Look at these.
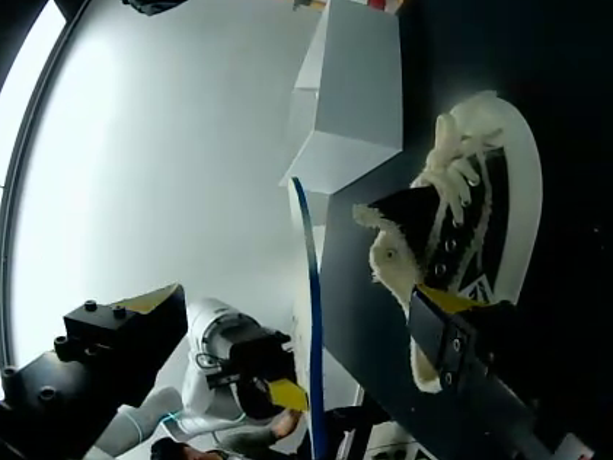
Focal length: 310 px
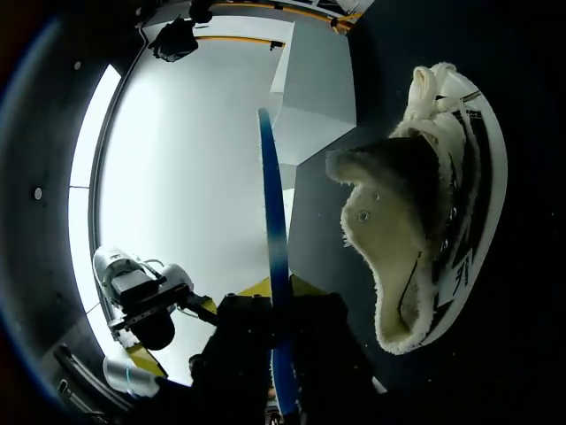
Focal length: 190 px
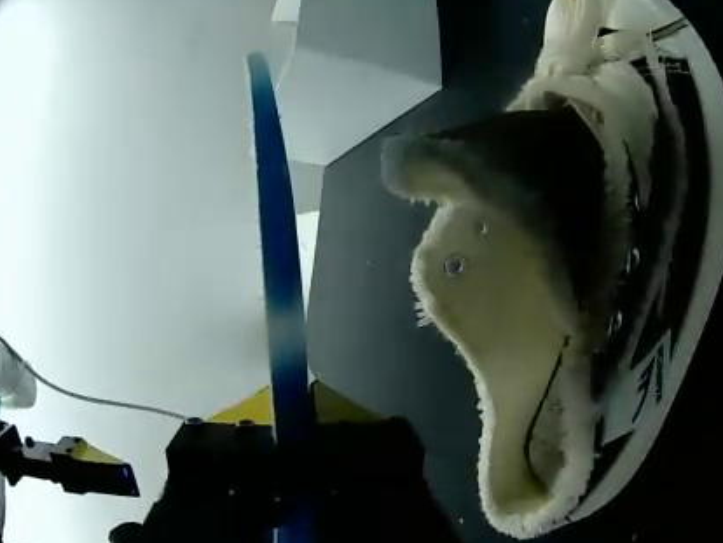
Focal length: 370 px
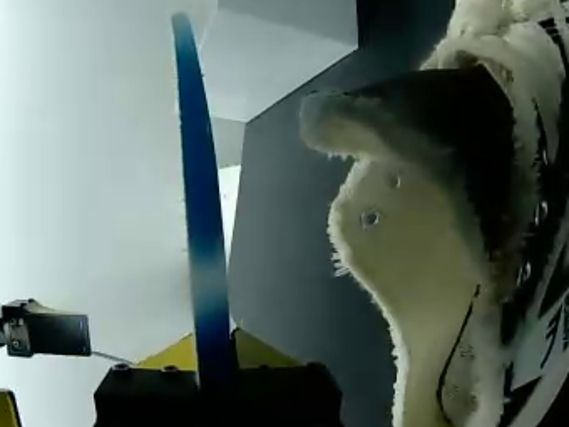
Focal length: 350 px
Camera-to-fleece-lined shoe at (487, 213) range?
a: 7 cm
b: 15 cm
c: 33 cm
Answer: a
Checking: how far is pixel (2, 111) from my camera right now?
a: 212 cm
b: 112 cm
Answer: b
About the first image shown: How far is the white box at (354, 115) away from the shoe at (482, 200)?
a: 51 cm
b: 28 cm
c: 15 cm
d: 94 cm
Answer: b
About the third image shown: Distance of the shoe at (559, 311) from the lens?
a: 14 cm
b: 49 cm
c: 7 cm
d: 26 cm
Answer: c
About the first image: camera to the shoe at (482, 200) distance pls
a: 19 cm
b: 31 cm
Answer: a
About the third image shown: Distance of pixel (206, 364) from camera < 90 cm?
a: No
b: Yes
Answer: a
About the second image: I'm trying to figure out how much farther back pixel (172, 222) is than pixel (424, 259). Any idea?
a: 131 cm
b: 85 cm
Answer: a
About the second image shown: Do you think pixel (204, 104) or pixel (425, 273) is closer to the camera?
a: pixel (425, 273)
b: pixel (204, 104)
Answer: a
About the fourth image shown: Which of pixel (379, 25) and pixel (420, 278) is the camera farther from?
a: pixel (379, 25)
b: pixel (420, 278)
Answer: a
